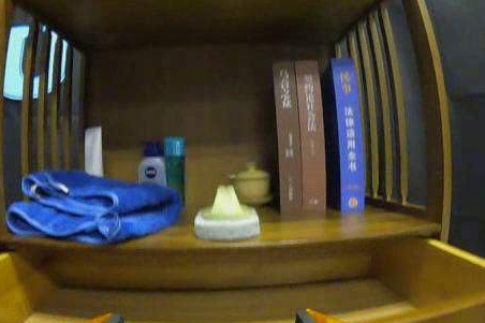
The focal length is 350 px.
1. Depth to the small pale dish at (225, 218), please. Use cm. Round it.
Somewhere near 38 centimeters.
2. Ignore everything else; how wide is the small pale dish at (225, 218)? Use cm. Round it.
Around 7 centimeters, I'd say.
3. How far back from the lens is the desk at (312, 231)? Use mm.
392 millimeters, roughly.
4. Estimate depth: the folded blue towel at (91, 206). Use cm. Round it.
Looks like 39 centimeters.
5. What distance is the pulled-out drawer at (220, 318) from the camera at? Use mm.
Maybe 376 millimeters.
